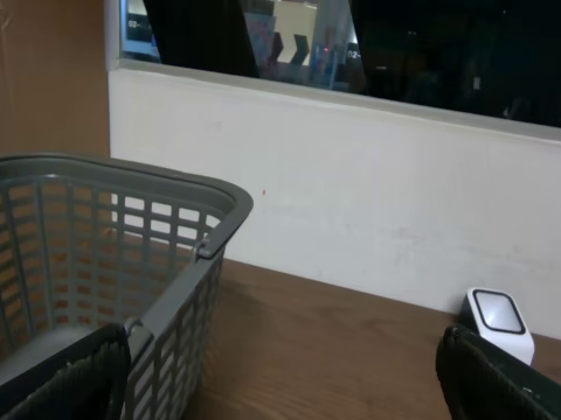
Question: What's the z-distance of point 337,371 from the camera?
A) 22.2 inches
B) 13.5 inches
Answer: A

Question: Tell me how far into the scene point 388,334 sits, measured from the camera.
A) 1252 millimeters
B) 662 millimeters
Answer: B

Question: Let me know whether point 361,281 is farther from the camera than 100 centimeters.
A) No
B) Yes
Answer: A

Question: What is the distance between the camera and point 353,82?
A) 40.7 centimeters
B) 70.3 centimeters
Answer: B

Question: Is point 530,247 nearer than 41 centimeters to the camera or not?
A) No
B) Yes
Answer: A

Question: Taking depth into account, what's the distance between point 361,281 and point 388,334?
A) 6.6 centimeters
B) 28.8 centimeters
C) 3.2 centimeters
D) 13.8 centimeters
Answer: D

